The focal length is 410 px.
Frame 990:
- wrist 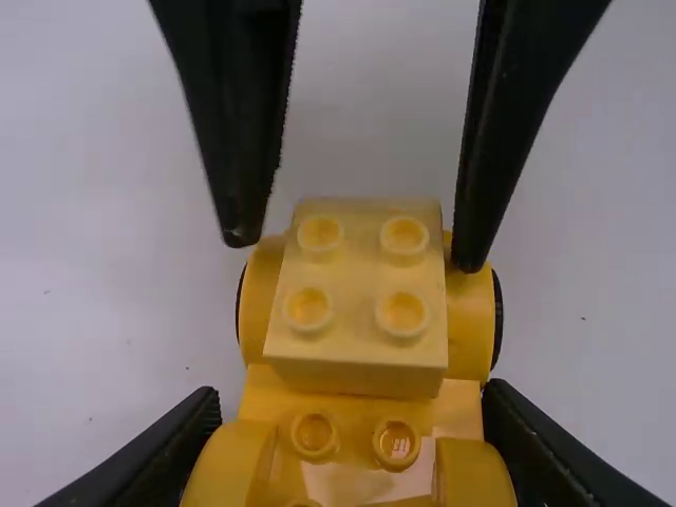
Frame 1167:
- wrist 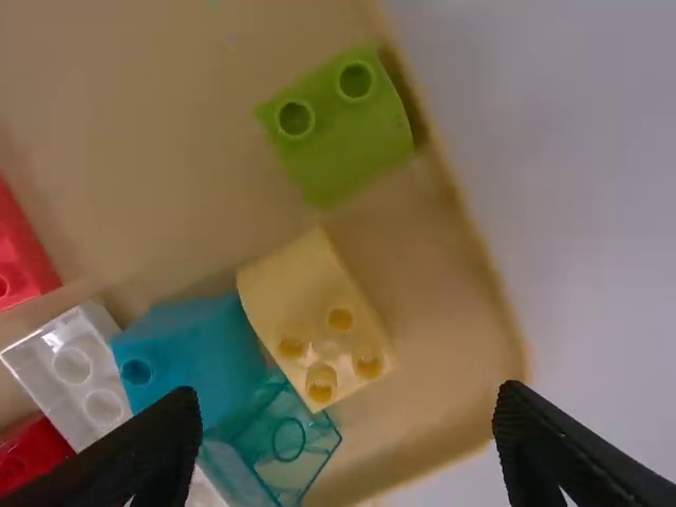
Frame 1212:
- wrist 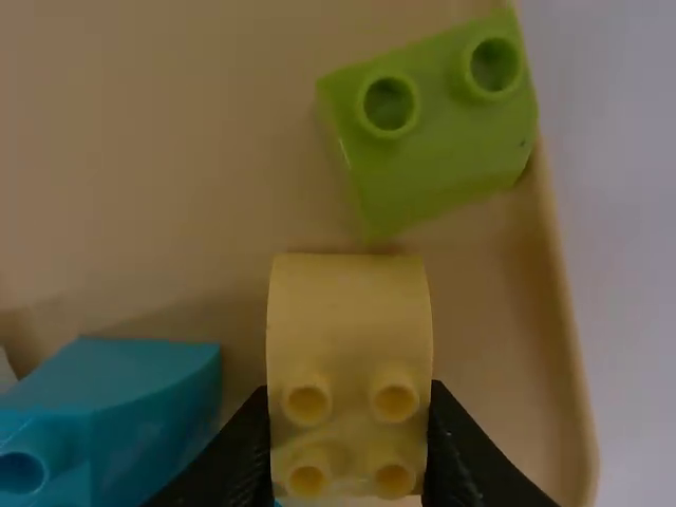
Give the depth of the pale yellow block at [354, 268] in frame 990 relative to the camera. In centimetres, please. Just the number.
8.0
